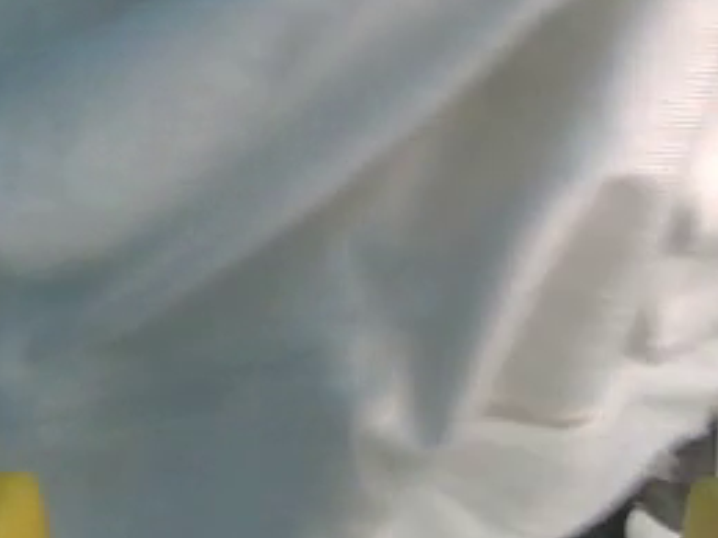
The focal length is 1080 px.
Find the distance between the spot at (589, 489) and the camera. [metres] approx. 0.205 m
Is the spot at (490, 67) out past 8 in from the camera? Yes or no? no
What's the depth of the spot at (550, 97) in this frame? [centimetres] approx. 13.3 cm
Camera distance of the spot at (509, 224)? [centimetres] approx. 13.7 cm
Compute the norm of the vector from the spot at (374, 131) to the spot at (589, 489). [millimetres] approx. 92 mm
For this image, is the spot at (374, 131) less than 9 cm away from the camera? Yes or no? no
